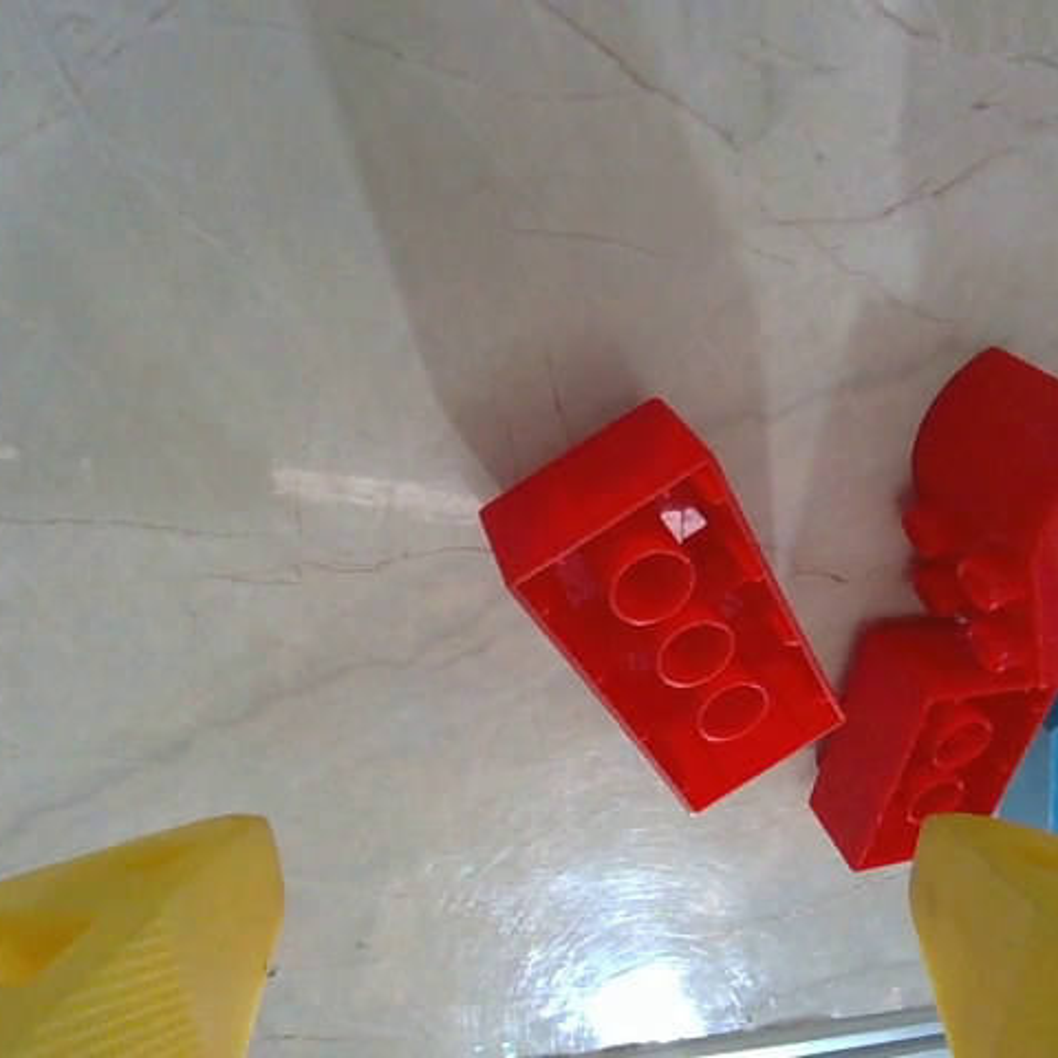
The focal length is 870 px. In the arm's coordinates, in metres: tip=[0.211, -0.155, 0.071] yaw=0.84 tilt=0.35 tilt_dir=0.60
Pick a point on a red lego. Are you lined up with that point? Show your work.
Red lego: pixel (662, 600)
Spot straight below the gripper: (475, 582)
Gap right in the image ≈ 0.022 m
Gap up in the image ≈ 0.006 m (measured parallel to the ground, though from here the point appears below the landing spot)
Image right, in the arm's axes = (cos(yaw), sin(yaw)) = (cos(0.84), sin(0.84)) = (0.667, 0.745)
Image up, in the arm's axes = (-sin(yaw), cos(yaw)) = (-0.745, 0.667)
Move = gap right · image right + gap up · image up = 0.022 · (0.667, 0.745) + 0.006 · (-0.745, 0.667) = (0.010, 0.020) m
Goal = tip + move = (0.211, -0.155) + (0.010, 0.020) = (0.221, -0.135) m
Length of the move = √(0.010² + 0.020²) = 0.022 m
Lined up (within 0.02 m)? 0.022 ≥ 0.02, so no
